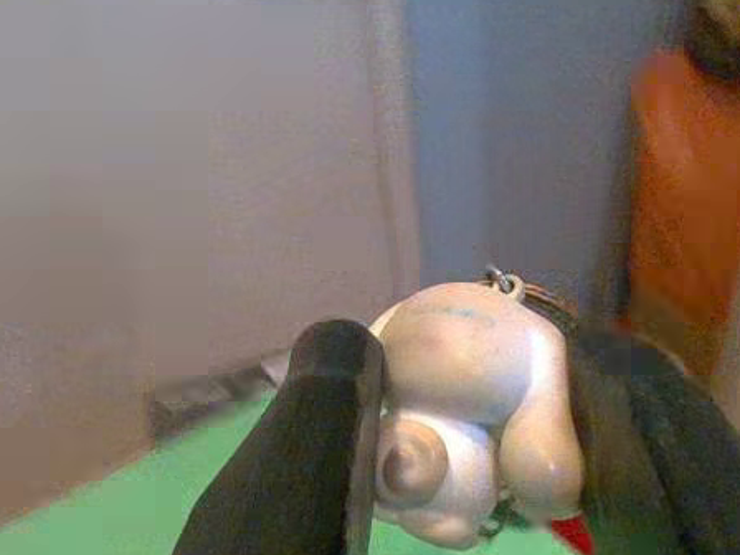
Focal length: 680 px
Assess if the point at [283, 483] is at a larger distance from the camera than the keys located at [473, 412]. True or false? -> False
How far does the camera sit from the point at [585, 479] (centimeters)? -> 8.6 centimeters
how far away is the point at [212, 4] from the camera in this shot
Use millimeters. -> 650 millimeters
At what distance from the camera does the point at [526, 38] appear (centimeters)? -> 80.2 centimeters
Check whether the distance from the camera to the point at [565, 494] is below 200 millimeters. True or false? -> True
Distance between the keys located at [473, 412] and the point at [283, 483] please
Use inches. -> 1.4 inches
